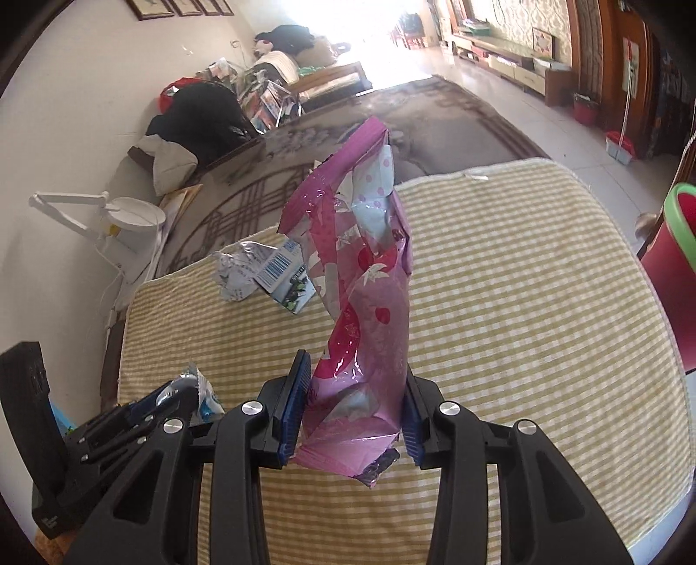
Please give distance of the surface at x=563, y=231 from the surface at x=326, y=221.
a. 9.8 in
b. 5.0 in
a
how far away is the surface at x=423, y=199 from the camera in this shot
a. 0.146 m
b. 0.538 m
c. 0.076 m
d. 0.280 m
d
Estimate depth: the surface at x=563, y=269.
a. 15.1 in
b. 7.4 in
b
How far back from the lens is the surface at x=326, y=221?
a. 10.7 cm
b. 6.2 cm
a
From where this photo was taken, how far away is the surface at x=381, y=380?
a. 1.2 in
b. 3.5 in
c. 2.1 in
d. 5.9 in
b
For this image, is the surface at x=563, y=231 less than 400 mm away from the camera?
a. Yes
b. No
a
